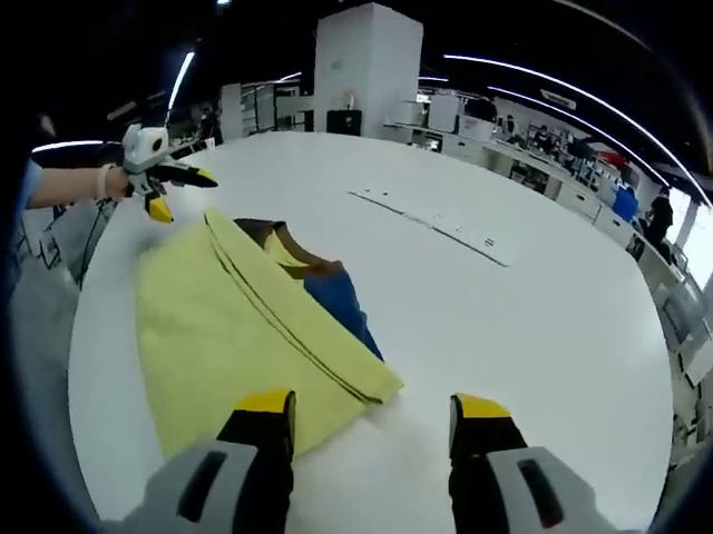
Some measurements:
- What's the distance between the spot at pixel 392,172 and the spot at pixel 492,111? Measure in millimetres.
- 3912 millimeters
- Is the spot at pixel 329,455 less than 80 millimeters away from where the picture was taken? True or false?
- false
- How far away does the spot at pixel 486,327 sit from the point where this was shot? Measure in millimetres.
- 190 millimeters
